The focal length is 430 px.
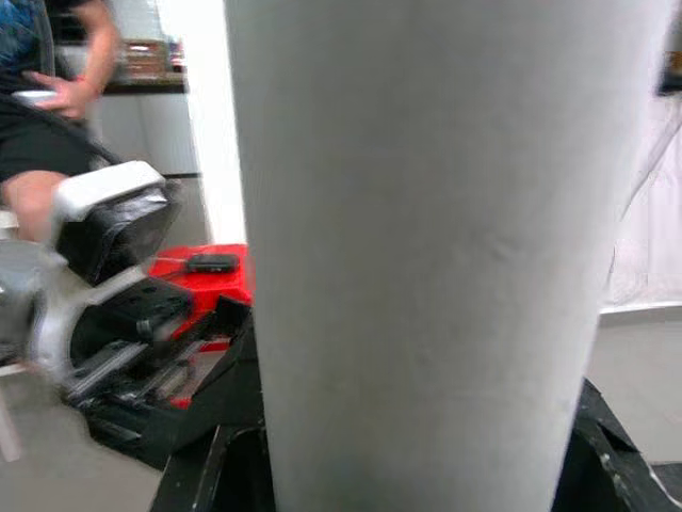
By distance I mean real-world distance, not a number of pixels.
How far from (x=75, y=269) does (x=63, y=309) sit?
0.074ft

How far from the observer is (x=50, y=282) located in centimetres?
17.9

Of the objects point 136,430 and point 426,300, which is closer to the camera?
point 426,300

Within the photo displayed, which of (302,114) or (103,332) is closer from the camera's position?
(302,114)

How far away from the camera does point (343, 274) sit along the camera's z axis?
0.200 ft

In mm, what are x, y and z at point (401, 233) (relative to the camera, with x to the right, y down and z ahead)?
(8, -2, 57)

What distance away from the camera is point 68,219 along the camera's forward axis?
0.165m

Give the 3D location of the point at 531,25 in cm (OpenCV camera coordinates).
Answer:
(2.2, -2.6, 5.1)

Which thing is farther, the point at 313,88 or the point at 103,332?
the point at 103,332

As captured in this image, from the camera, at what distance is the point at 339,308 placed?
0.062m

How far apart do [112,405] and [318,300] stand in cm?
16.4

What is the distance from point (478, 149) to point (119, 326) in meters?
0.184

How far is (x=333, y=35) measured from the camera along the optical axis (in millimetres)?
51

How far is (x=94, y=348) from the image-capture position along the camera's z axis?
0.192m

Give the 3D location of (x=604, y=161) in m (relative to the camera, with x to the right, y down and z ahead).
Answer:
(0.036, -0.012, 0.059)

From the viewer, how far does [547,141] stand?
0.055m

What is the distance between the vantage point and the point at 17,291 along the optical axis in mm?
185

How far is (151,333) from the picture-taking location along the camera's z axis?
7.63 inches

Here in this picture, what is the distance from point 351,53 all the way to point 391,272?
27 mm

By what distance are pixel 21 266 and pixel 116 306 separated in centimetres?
4.2

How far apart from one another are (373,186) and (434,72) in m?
0.016
